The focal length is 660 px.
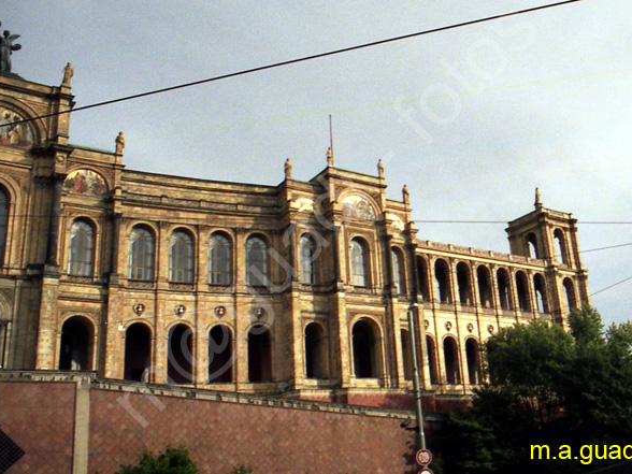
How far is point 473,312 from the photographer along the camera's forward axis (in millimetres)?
58069

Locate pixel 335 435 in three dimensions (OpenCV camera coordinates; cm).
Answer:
(93, 932, 3075)

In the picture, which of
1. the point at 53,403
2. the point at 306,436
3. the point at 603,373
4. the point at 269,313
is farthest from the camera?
the point at 269,313

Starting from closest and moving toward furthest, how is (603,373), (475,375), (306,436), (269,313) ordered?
1. (306,436)
2. (603,373)
3. (269,313)
4. (475,375)

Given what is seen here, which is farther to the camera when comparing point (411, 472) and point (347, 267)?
point (347, 267)

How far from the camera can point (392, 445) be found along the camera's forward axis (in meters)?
32.4

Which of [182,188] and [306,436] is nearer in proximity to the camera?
[306,436]

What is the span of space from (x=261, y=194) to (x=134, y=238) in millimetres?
9102

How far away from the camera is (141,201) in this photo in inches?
1597

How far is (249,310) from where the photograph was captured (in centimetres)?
4180

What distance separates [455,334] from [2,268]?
3613cm

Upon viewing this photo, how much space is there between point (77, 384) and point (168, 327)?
14548 millimetres

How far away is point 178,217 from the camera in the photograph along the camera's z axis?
137 feet

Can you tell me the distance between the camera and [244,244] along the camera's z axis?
43029mm

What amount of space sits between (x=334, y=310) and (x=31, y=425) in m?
22.4

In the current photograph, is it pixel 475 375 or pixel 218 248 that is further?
pixel 475 375

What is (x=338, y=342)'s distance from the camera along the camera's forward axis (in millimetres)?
42044

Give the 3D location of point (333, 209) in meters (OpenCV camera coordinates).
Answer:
(1.20, -1.89, 44.30)

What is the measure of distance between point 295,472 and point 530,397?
586 inches

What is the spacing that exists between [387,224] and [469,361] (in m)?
19.2

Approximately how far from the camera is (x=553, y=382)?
36.1m

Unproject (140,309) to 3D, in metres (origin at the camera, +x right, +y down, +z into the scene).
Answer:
(-10.34, 4.24, 38.82)

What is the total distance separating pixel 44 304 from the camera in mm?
33882
